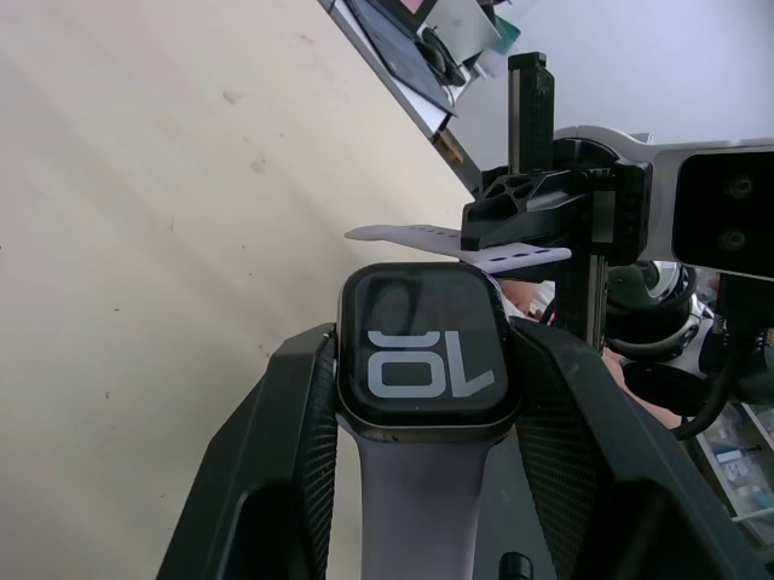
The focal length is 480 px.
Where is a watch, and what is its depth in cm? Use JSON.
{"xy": [426, 352], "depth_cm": 9.0}
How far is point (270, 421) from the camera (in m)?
0.065
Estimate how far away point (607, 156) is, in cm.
17.2
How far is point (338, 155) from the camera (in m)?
0.371
